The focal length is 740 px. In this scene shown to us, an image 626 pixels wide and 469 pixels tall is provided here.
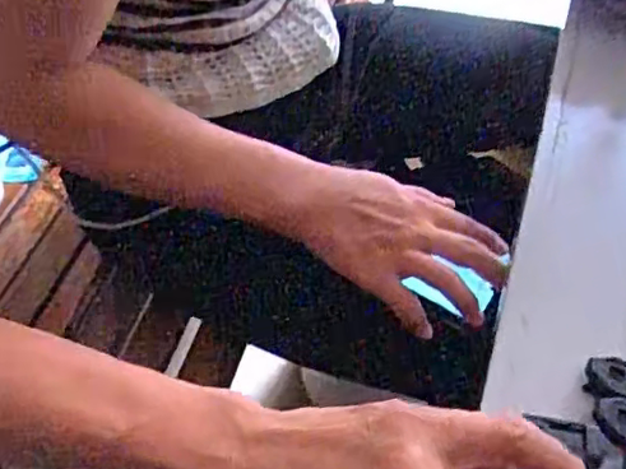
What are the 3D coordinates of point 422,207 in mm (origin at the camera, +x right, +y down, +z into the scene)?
(75, -19, 507)

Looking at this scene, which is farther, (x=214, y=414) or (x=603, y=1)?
(x=603, y=1)

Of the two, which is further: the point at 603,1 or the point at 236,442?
the point at 603,1

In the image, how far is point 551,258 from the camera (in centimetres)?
44.9

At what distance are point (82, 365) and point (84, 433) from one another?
1.25 inches

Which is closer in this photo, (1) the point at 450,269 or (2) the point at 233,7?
(1) the point at 450,269

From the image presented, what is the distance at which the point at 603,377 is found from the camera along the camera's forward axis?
0.383 m

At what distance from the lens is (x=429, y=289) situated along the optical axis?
19.66 inches

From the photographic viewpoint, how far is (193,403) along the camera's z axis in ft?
1.105

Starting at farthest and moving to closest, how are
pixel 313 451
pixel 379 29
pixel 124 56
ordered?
pixel 379 29 → pixel 124 56 → pixel 313 451

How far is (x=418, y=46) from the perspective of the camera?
0.769m

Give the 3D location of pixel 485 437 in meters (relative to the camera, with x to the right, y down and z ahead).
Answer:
(0.071, 0.084, 0.308)

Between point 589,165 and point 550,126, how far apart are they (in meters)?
0.038

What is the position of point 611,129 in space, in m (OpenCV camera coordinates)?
(0.213, -0.075, 0.528)

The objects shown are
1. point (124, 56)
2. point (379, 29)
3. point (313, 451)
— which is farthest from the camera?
point (379, 29)

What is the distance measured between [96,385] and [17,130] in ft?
0.687

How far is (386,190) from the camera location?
0.505 meters

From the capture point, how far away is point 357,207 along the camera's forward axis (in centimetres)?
49.1

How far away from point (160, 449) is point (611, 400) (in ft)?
0.737

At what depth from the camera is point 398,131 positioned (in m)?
0.815

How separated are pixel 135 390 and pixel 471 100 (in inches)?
22.36

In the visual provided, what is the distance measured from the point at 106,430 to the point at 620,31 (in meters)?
0.470

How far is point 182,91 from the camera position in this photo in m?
0.564
